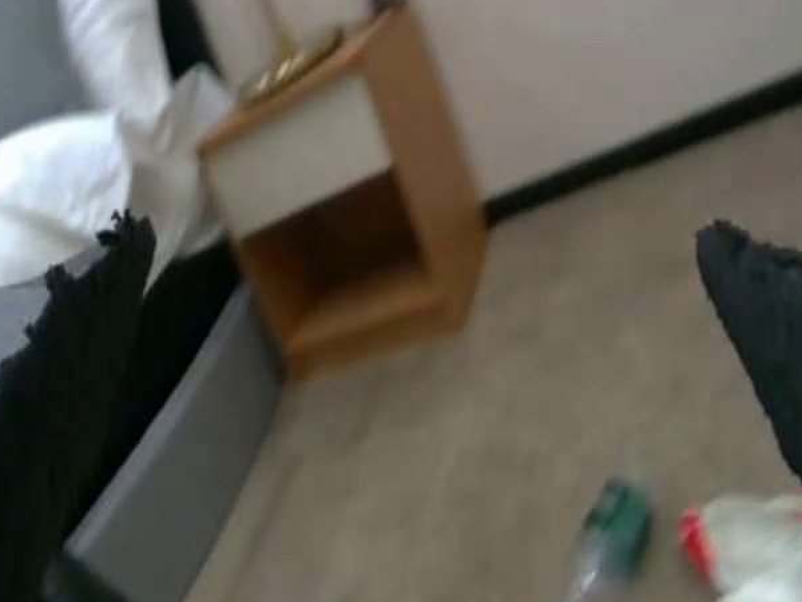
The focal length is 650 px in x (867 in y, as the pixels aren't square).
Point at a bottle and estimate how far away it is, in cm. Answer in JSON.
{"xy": [603, 561], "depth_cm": 67.6}
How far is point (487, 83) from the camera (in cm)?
137.7
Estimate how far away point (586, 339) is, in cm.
102.2
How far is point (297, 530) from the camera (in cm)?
103.5
